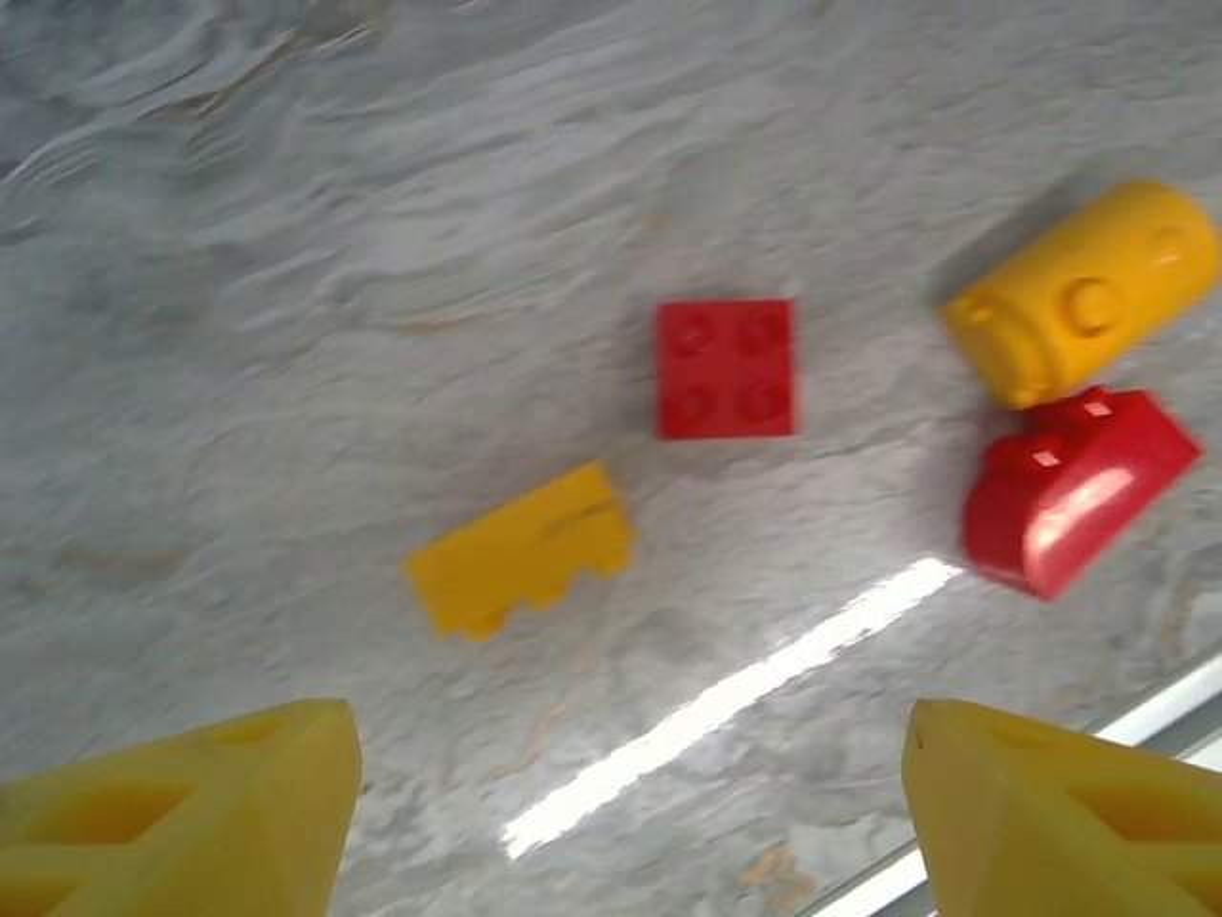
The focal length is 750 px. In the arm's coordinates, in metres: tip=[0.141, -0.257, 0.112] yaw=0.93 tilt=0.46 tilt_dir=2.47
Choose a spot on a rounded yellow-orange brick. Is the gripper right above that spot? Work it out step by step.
Rounded yellow-orange brick: pixel (1085, 291)
Going straight down, the gripper lands at: (625, 602)
Offset right in the image ≈ 0.098 m
Offset up in the image ≈ 0.072 m
Image right, in the arm's axes = (cos(yaw), sin(yaw)) = (cos(0.93), sin(0.93)) = (0.598, 0.802)
Image up, in the arm's axes = (-sin(yaw), cos(yaw)) = (-0.802, 0.598)
Move = offset right × image right + offset up × image up = 0.098 × (0.598, 0.802) + 0.072 × (-0.802, 0.598) = (0.001, 0.122) m
Target = tip + move = (0.141, -0.257) + (0.001, 0.122) = (0.142, -0.135) m
Length of the move = √(0.001² + 0.122²) = 0.122 m
Lined up (within 0.02 m)? 0.122 ≥ 0.02, so no
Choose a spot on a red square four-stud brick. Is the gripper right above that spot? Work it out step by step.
Red square four-stud brick: pixel (726, 367)
Going straight down, the gripper lands at: (625, 602)
Offset right in the image ≈ 0.023 m
Offset up in the image ≈ 0.057 m
Image right, in the arm's axes = (cos(yaw), sin(yaw)) = (cos(0.93), sin(0.93)) = (0.598, 0.802)
Image up, in the arm's axes = (-sin(yaw), cos(yaw)) = (-0.802, 0.598)
Move = offset right × image right + offset up × image up = 0.023 × (0.598, 0.802) + 0.057 × (-0.802, 0.598) = (-0.032, 0.053) m
Target = tip + move = (0.141, -0.257) + (-0.032, 0.053) = (0.109, -0.204) m
Length of the move = √((-0.032)² + 0.053²) = 0.062 m
Lined up (within 0.02 m)? 0.062 ≥ 0.02, so no
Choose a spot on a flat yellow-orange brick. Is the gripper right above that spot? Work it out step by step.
Flat yellow-orange brick: pixel (520, 551)
Going straight down, the gripper lands at: (625, 602)
Offset right in the image ≈ -0.023 m
Offset up in the image ≈ 0.017 m
Image right, in the arm's axes = (cos(yaw), sin(yaw)) = (cos(0.93), sin(0.93)) = (0.598, 0.802)
Image up, in the arm's axes = (-sin(yaw), cos(yaw)) = (-0.802, 0.598)
Move = offset right × image right + offset up × image up = -0.023 × (0.598, 0.802) + 0.017 × (-0.802, 0.598) = (-0.027, -0.008) m
Target = tip + move = (0.141, -0.257) + (-0.027, -0.008) = (0.114, -0.265) m
Length of the move = √((-0.027)² + (-0.008)²) = 0.028 m
Lined up (within 0.02 m)? 0.028 ≥ 0.02, so no
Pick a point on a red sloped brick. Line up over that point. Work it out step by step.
Red sloped brick: pixel (1075, 488)
Going straight down, the gripper lands at: (625, 602)
Offset right in the image ≈ 0.097 m
Offset up in the image ≈ 0.030 m
Image right, in the arm's axes = (cos(yaw), sin(yaw)) = (cos(0.93), sin(0.93)) = (0.598, 0.802)
Image up, in the arm's axes = (-sin(yaw), cos(yaw)) = (-0.802, 0.598)
Move = offset right × image right + offset up × image up = 0.097 × (0.598, 0.802) + 0.030 × (-0.802, 0.598) = (0.034, 0.096) m
Target = tip + move = (0.141, -0.257) + (0.034, 0.096) = (0.175, -0.161) m
Length of the move = √(0.034² + 0.096²) = 0.102 m
Lined up to begin with (within 0.02 m)? 0.102 ≥ 0.02, so no
